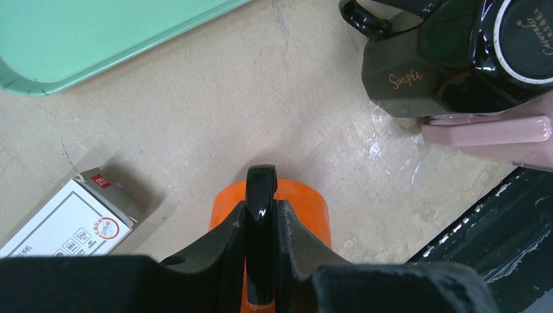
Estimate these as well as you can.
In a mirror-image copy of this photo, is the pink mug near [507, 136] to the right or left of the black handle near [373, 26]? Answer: Left
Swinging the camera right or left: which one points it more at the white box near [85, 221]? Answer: Left
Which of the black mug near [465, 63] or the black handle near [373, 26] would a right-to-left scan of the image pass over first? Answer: The black mug
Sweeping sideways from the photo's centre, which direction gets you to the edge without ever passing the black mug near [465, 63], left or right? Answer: Left
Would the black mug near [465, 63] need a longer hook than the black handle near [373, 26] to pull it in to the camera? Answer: No
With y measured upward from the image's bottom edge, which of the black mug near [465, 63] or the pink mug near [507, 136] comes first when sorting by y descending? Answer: The black mug
